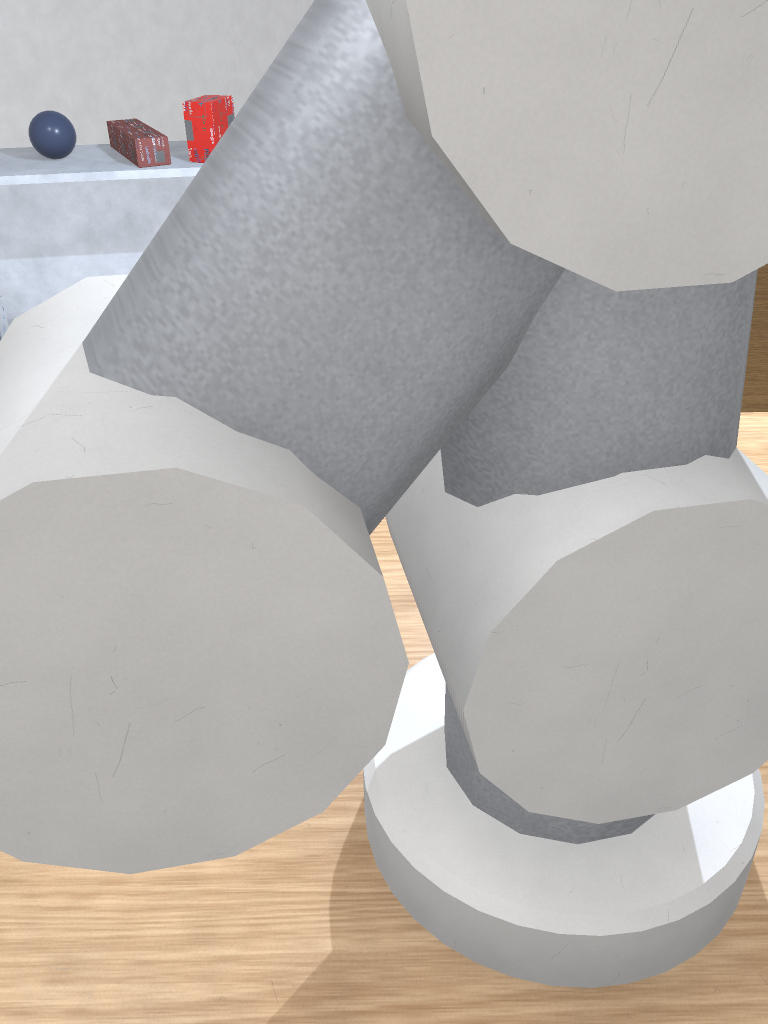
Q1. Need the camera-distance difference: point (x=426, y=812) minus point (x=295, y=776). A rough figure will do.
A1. 10 centimetres

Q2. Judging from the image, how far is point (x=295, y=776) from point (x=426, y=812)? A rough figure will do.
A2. 11 centimetres

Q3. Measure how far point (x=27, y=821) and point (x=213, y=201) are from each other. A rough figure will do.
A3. 14 centimetres

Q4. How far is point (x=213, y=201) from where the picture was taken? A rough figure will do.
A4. 18 centimetres

